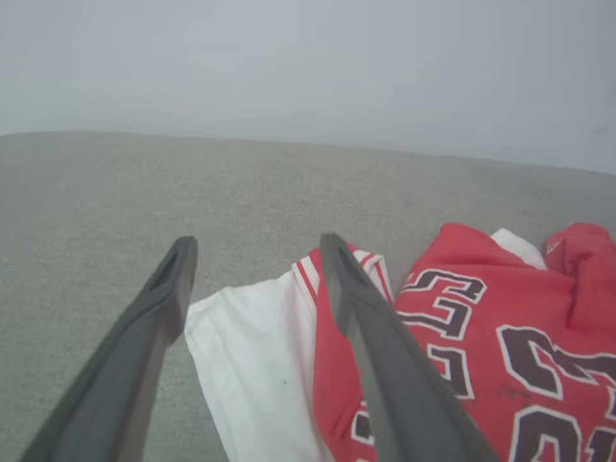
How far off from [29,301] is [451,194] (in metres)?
0.429

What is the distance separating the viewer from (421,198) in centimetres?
37.6

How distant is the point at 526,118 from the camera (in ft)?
2.207

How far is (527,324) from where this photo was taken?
0.680 feet

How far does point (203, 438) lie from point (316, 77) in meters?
0.568

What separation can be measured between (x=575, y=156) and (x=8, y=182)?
3.413ft

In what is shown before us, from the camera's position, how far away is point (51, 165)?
327 mm

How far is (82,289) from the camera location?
0.217 m

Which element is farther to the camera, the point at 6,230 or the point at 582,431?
the point at 6,230

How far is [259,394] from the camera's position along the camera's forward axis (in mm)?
192

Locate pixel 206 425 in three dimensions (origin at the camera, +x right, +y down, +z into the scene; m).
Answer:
(-0.058, 0.112, 0.176)

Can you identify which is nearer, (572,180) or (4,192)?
(4,192)

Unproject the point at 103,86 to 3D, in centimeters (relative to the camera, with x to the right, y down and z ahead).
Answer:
(-38.0, -27.0, 53.2)

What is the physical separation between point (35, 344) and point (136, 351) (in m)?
0.194

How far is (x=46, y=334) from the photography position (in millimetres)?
190

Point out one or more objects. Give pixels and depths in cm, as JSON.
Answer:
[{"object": "white sleeve", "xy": [257, 359], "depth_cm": 20.5}]

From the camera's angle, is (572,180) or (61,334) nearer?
(61,334)

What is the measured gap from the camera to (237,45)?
0.516 m
